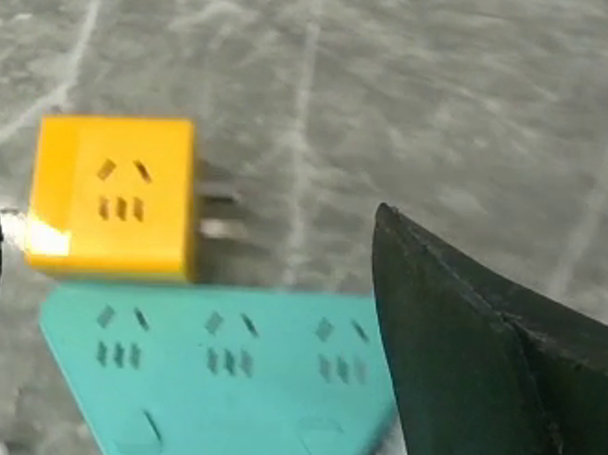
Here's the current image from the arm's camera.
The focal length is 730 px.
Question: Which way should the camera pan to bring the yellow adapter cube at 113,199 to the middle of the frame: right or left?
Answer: Left.

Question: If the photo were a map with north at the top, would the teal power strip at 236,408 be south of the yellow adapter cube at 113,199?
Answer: Yes.

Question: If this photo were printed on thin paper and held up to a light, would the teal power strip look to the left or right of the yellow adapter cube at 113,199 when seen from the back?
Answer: Left.

